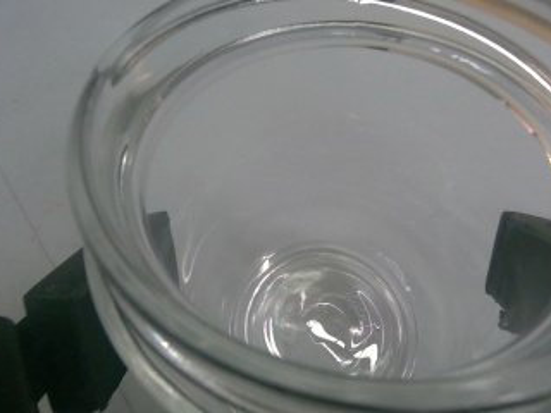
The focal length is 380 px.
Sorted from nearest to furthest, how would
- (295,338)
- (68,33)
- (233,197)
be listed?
(295,338) → (233,197) → (68,33)

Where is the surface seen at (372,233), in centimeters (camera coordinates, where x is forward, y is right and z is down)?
(19.1, 5.1, 1.4)

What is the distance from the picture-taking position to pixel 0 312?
17.4cm

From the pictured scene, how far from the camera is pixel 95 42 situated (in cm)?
29.1

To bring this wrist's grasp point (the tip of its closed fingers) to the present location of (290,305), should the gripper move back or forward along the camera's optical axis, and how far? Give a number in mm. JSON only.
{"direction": "forward", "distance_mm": 53}

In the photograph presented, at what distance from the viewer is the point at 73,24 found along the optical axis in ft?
0.998

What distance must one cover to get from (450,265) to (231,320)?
0.359 ft

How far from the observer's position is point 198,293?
0.177 m

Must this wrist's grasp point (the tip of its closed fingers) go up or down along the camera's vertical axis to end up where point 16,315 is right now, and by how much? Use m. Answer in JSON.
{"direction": "down", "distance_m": 0.042}

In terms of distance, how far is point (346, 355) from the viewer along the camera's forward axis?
14.7 centimetres

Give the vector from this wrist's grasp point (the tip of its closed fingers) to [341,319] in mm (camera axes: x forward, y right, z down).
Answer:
(48, 13, 42)

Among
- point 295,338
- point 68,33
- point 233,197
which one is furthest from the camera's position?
point 68,33

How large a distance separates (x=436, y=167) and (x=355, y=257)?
83mm

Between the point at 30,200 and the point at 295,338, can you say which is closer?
the point at 295,338

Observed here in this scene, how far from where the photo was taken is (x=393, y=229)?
193mm

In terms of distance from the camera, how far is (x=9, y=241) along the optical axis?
0.637 feet

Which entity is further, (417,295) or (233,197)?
(233,197)

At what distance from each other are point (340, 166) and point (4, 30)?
11.26 inches

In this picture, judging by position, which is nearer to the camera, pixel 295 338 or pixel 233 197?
pixel 295 338

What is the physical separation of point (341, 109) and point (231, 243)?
114 mm

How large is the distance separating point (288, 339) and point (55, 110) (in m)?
0.210

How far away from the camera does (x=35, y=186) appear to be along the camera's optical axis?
8.42 inches

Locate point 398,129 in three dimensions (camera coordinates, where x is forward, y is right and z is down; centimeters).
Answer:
(23.1, 7.8, -4.8)

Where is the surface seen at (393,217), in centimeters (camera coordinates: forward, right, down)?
(19.8, 6.3, 0.6)

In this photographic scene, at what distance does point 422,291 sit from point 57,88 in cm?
26.3

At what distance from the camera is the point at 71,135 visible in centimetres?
23.1

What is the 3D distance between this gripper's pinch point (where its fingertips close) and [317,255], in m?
0.070
